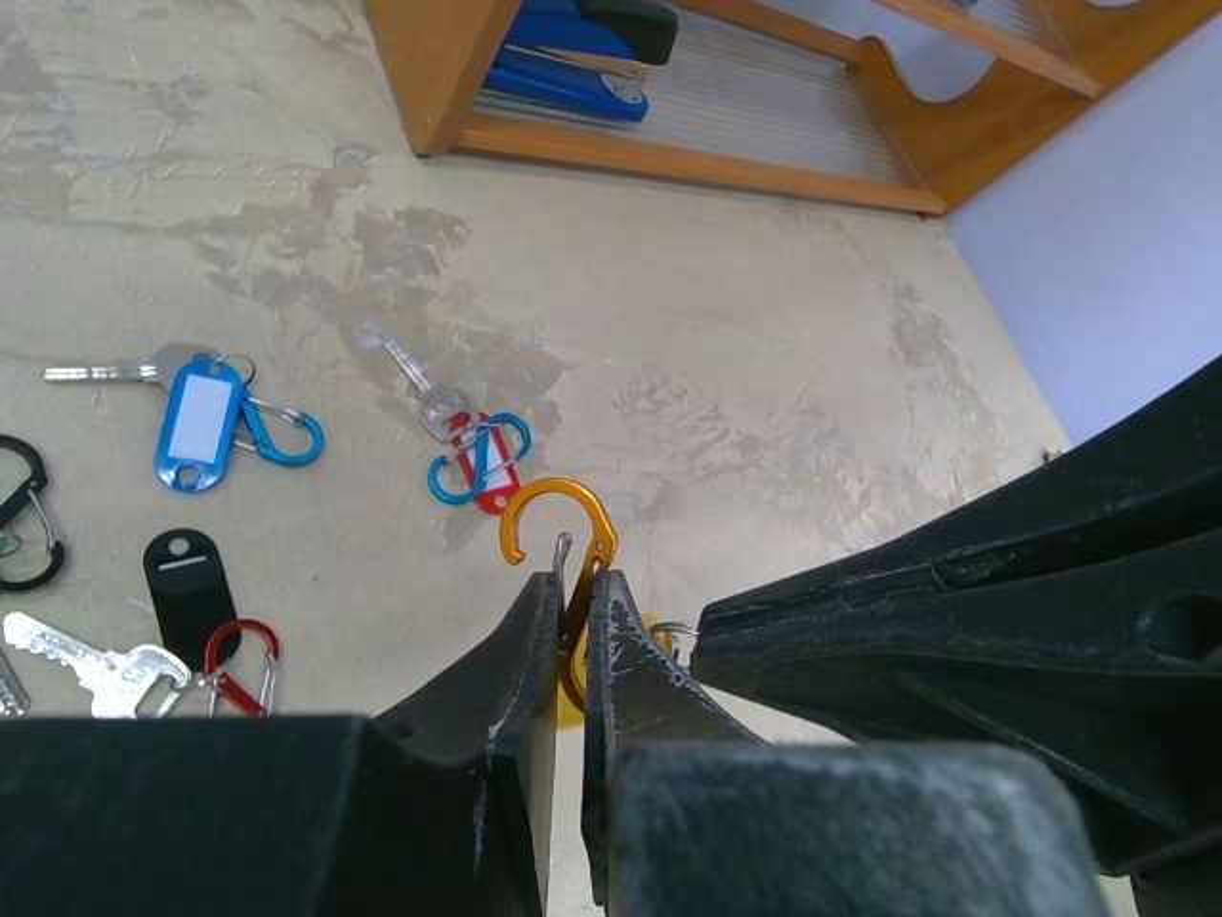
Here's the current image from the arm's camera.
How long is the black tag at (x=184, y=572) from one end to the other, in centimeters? Approximately 4.1 cm.
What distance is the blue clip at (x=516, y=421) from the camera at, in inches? I'd estimate 12.9 in.
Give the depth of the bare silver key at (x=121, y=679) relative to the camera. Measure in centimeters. Estimated at 22.4 cm.
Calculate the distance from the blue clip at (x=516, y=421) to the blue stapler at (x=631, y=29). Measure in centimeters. I get 24.5 cm.
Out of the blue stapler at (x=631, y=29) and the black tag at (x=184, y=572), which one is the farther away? The blue stapler is further away.
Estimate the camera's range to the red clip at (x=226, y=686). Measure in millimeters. Maybe 236 mm.
